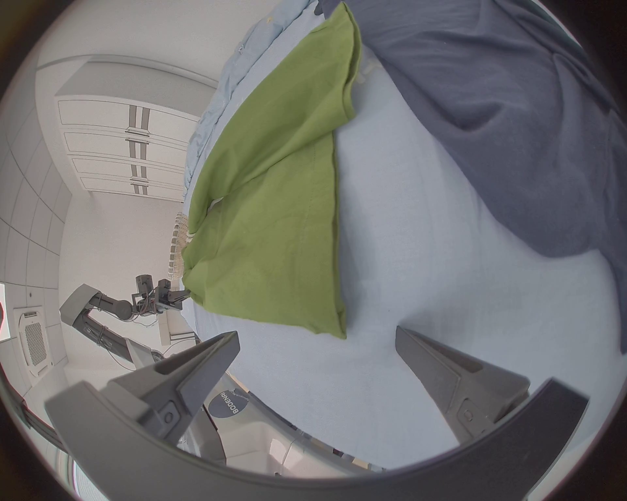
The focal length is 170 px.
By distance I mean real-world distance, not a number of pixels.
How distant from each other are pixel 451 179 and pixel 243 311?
192mm

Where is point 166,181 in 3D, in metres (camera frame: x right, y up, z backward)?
(-1.762, 0.839, -1.557)

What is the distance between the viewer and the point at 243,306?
153 mm

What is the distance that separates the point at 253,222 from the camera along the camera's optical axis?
177 mm

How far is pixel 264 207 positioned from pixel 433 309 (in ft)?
0.531

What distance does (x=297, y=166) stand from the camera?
14.2 centimetres

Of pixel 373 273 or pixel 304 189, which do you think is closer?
pixel 373 273

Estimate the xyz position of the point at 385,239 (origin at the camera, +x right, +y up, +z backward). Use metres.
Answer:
(0.042, 0.006, -0.093)

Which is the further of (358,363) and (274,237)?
(274,237)

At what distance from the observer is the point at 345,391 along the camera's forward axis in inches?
3.96

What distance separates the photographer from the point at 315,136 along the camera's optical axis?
0.126 metres

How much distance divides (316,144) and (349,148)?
3.4 cm

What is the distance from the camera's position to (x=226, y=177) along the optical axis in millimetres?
206

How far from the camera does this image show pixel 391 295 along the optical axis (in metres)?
0.088

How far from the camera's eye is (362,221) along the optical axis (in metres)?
0.104

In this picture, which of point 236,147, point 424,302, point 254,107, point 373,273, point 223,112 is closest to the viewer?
point 424,302

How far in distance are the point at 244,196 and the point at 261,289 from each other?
133mm

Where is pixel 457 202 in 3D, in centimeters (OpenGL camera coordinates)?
(7.2, 2.4, -6.6)

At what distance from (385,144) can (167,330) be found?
368.7 cm

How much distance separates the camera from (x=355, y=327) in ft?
0.333

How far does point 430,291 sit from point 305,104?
0.581 feet

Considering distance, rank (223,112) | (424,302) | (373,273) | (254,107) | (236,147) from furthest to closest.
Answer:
(223,112), (236,147), (254,107), (373,273), (424,302)
